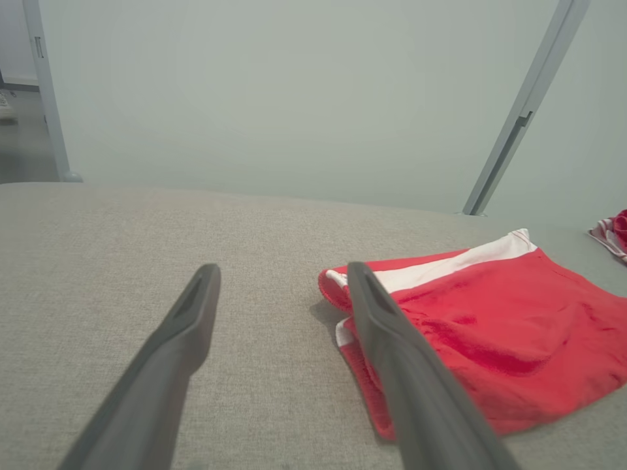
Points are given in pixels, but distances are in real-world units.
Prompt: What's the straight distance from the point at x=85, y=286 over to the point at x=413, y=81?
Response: Approximately 69.0 centimeters

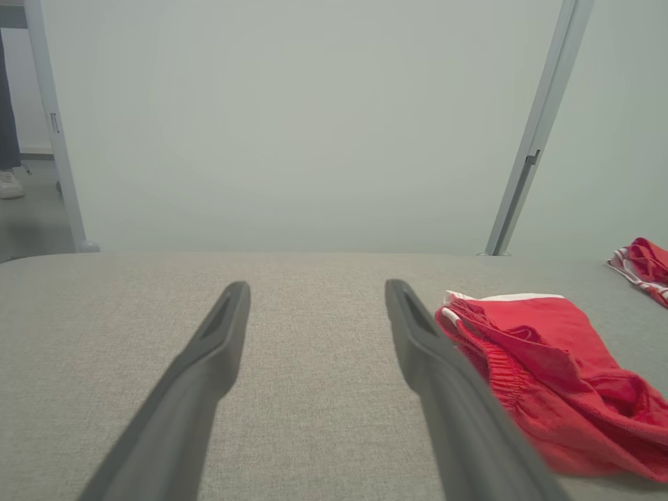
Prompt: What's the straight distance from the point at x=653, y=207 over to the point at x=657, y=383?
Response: Approximately 87.9 centimeters

